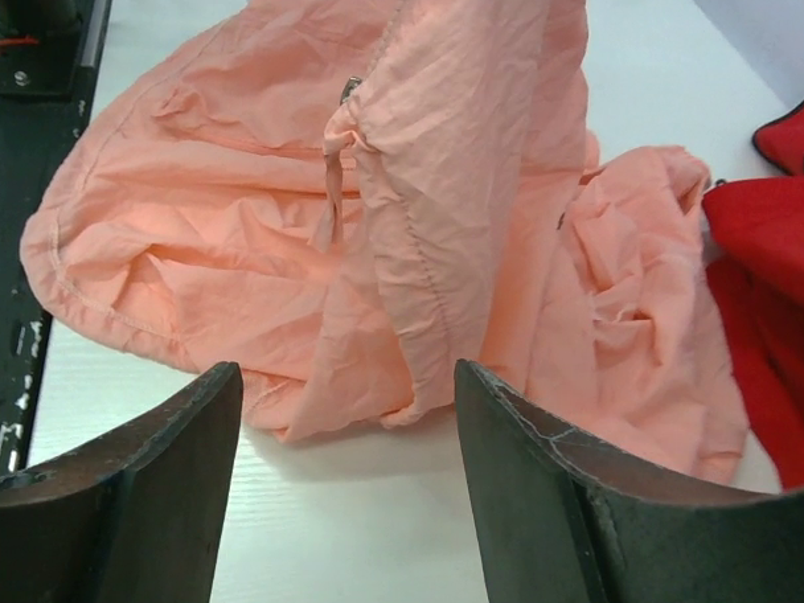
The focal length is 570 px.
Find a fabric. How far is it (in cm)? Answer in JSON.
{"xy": [485, 249], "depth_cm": 20.4}
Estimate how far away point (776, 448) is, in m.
0.355
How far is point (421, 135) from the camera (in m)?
0.176
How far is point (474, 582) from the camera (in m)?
0.293
